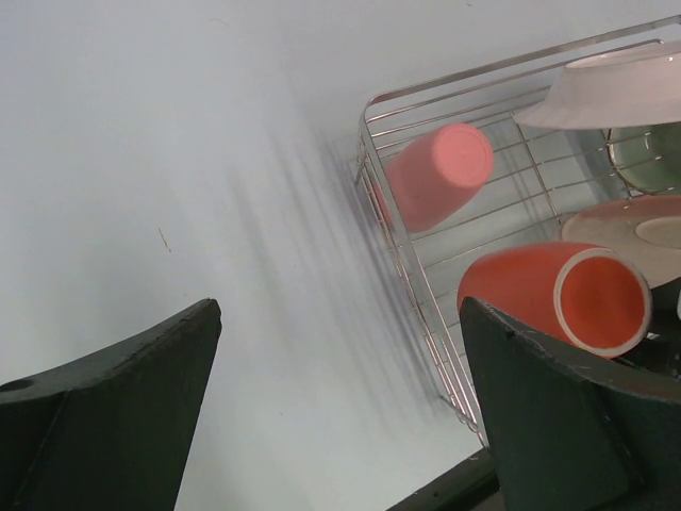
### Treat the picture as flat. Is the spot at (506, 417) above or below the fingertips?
The spot at (506, 417) appears below the fingertips in the picture.

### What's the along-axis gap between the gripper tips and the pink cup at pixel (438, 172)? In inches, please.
About 6.4 inches, forward only.

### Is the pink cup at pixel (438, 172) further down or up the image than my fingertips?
The pink cup at pixel (438, 172) is further up in the image.

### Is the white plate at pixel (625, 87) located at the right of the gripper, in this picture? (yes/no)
Yes.

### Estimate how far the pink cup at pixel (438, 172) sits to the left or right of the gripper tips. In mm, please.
My estimate is 73 millimeters to the right.

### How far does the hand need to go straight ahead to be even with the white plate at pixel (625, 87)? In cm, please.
23.1 centimeters more.

